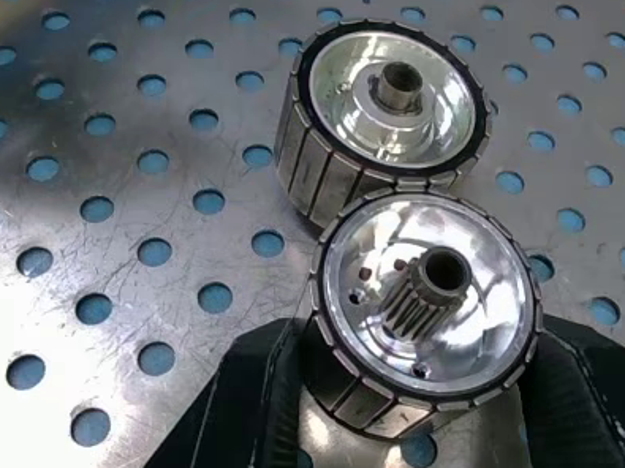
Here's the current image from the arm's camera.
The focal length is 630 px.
Prompt: Estimate how far from the lens the surface at x=401, y=27 is. Answer in m. Number only.
Response: 0.11

Prompt: For this image, determine the depth of the surface at x=159, y=462. Answer in m. Number only.
Response: 0.07

Prompt: Distance from camera to the surface at x=265, y=440: does it exceed 0.037 m? Return a boolean.
Response: true

Prompt: Please tell me the depth of the surface at x=334, y=152 as seen from the camera. Answer in m. Number only.
Response: 0.10

Prompt: What's the straight distance from the surface at x=265, y=440 over to the surface at x=401, y=27? Answer in m. Number only.
Response: 0.08

